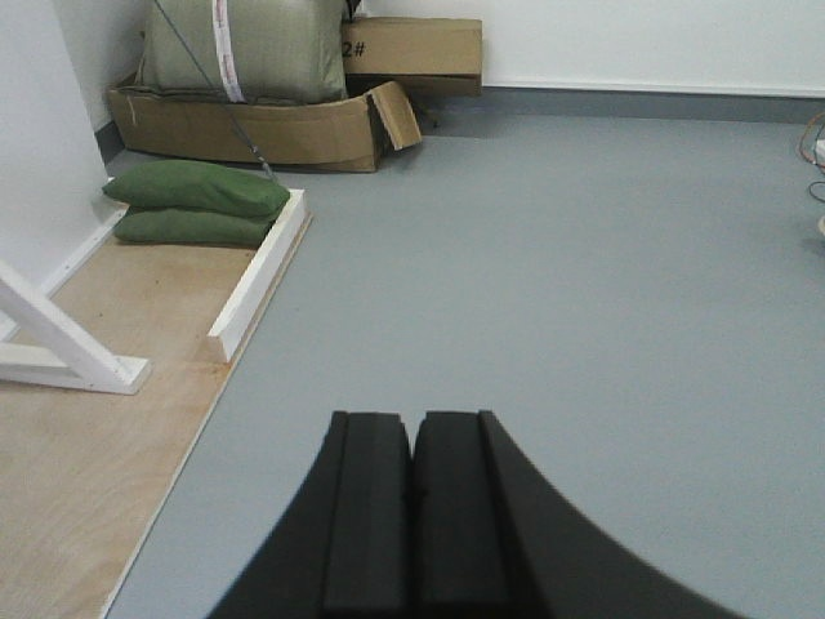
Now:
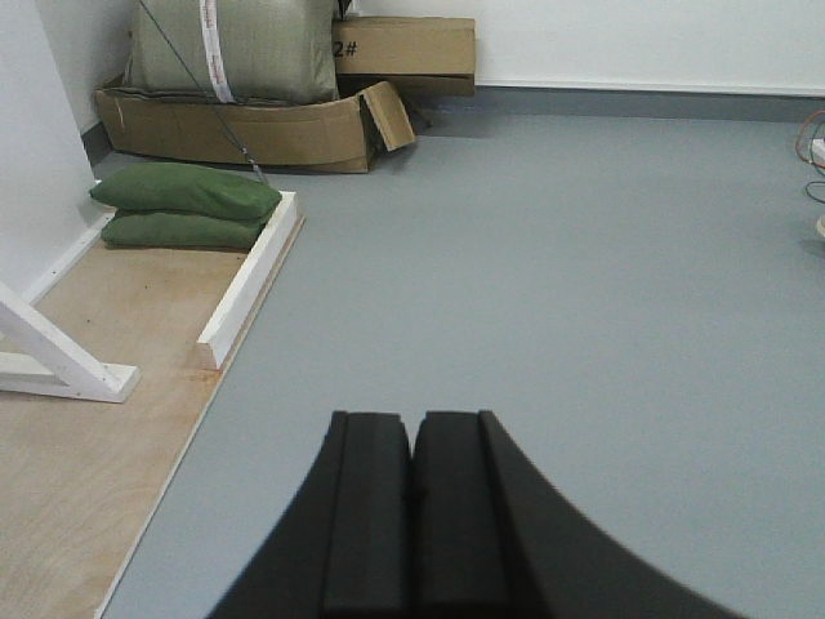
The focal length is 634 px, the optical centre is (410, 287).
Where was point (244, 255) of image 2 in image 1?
[253, 252]
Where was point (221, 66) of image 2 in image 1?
[231, 65]
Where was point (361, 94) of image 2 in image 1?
[369, 94]
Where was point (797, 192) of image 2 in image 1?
[799, 192]
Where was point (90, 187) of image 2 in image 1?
[103, 184]
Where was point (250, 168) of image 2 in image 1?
[260, 166]
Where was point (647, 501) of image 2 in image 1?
[648, 494]
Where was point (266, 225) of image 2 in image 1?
[275, 221]
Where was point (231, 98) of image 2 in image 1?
[241, 97]
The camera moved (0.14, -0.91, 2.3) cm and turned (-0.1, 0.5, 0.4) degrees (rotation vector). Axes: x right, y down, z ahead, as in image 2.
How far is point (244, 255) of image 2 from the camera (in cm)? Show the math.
Match in image 1: (253, 252)
Lens distortion: small
Without the rotation = (253, 252) rotated by (0.1, -0.5, -0.4) degrees = (247, 252)
Disparity in x = 247 - 244 = 3 px, too small to triangulate
Depth ~ 171.5 cm
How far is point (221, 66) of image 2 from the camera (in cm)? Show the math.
Match in image 1: (231, 65)
Lens distortion: small
Without the rotation = (231, 65) rotated by (0.1, -0.5, -0.4) degrees = (223, 64)
Disparity in x = 223 - 221 = 2 px, too small to triangulate
Depth ~ 190.1 cm
